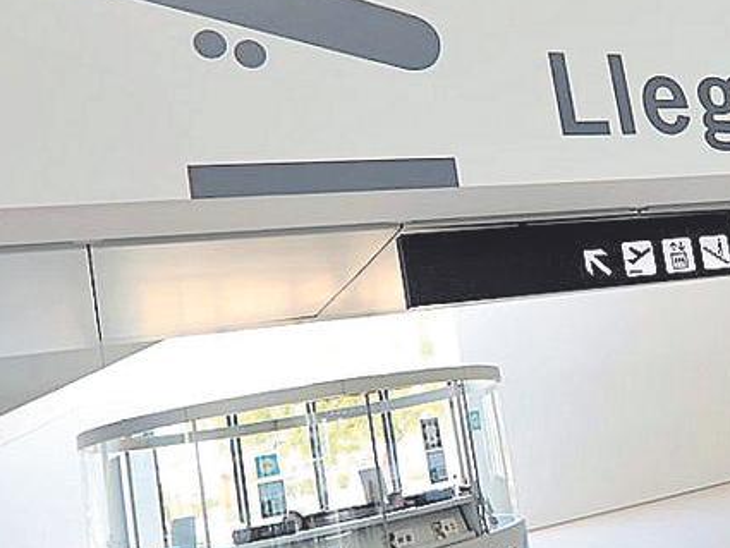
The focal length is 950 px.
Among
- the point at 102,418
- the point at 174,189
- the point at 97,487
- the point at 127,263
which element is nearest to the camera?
the point at 174,189

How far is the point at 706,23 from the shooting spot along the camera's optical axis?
12.2 ft

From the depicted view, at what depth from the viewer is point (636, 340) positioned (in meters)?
17.8

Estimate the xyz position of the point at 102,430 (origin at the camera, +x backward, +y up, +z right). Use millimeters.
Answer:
(-9590, -1428, -2248)

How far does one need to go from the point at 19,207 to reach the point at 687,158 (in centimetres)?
225

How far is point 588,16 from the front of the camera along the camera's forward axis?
358 centimetres

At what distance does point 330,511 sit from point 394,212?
18.6 ft

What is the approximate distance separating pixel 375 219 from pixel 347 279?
844 mm

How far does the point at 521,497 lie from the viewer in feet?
54.5

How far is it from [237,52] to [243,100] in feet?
0.52

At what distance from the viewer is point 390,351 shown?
56.7ft

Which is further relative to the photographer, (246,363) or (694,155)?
(246,363)

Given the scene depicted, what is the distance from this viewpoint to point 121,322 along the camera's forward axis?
4793 millimetres

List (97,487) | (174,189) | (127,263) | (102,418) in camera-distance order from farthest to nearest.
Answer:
1. (102,418)
2. (97,487)
3. (127,263)
4. (174,189)

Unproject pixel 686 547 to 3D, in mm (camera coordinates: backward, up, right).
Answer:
(-10889, -3333, 3843)

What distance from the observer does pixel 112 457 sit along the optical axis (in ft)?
31.2

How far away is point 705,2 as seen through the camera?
3735mm

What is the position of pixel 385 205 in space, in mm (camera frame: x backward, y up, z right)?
(-3498, 245, 93)

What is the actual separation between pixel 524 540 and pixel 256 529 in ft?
8.60

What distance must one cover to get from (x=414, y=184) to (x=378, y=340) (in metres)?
14.1

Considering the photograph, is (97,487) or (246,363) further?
(246,363)

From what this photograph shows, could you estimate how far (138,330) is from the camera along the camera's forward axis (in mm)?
5176
